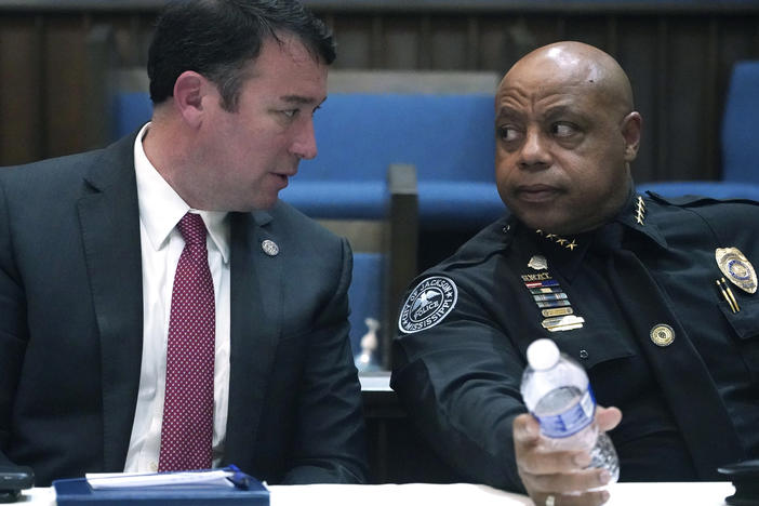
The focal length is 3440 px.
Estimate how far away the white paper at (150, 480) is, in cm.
347.0
